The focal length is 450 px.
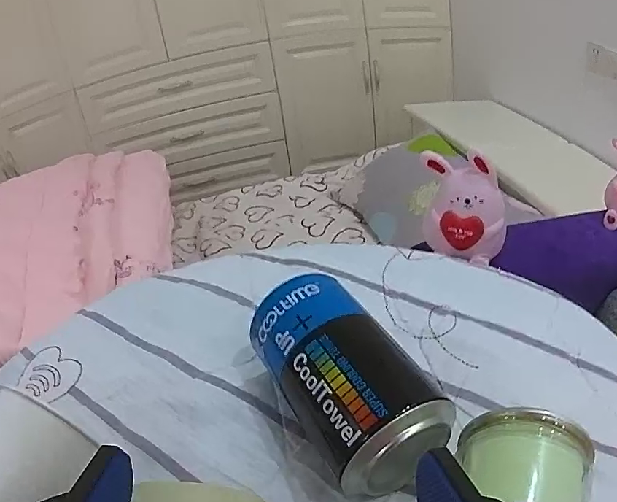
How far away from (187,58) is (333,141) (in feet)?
2.330

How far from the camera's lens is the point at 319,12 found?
163.8cm

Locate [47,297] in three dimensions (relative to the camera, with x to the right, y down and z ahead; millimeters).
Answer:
(-462, 66, 704)

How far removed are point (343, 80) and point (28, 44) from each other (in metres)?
1.284

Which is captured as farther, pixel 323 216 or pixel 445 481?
pixel 323 216

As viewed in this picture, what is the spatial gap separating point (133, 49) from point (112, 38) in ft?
0.317

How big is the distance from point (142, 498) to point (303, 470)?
0.102 metres

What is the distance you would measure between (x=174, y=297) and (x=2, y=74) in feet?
5.686

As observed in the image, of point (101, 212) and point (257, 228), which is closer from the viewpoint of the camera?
point (101, 212)

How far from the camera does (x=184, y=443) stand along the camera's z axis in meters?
0.231

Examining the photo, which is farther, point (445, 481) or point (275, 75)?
point (275, 75)

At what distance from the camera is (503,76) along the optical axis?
4.971 ft

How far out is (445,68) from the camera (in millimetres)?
1855

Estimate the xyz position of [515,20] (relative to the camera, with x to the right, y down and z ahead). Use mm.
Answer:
(732, -849, 1333)

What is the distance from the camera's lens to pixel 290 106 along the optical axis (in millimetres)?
1817

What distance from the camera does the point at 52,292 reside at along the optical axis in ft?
2.352

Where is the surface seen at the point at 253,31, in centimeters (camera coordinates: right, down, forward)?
(-19.6, -87.8, 162.8)

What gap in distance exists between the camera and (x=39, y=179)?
117.7 cm

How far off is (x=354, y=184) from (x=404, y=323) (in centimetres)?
103.6

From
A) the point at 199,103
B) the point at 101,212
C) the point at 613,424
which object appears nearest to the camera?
the point at 613,424

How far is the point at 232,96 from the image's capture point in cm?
174.2

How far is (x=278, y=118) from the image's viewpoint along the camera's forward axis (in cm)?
183.5

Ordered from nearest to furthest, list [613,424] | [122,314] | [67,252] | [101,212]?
[613,424] < [122,314] < [67,252] < [101,212]
